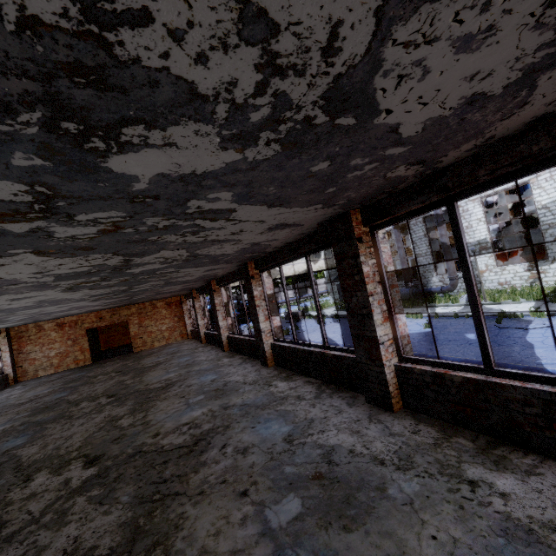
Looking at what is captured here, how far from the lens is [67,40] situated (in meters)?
0.96

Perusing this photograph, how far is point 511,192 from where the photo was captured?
3303 centimetres

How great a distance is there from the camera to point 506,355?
8531 mm

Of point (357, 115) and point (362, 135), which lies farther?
point (362, 135)

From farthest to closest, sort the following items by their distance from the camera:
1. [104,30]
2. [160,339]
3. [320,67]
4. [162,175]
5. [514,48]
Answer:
[160,339]
[162,175]
[514,48]
[320,67]
[104,30]

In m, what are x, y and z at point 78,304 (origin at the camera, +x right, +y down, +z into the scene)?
(-7.70, 1.02, 10.74)

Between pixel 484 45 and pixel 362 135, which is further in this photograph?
pixel 362 135

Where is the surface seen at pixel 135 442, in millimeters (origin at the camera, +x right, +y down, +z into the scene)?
(-2616, 3014, 5090)

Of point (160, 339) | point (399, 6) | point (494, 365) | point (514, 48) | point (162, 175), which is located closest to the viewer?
point (399, 6)

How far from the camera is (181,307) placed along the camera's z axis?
2070 centimetres

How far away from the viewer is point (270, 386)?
6602 millimetres

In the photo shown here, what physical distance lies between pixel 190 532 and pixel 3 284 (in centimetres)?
470

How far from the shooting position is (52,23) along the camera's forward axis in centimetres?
90

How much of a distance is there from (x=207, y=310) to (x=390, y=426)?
1252 cm

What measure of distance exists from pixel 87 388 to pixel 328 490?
36.0 feet

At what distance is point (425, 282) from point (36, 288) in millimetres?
26213

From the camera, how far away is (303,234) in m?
5.64

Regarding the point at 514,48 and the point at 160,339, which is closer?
the point at 514,48

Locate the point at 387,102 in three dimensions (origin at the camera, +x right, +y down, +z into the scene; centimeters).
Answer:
(67, -108, 172)

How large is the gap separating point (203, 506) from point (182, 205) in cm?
330

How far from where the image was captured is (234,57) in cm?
117

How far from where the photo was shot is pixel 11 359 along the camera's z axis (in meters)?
15.8

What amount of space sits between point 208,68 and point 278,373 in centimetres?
713
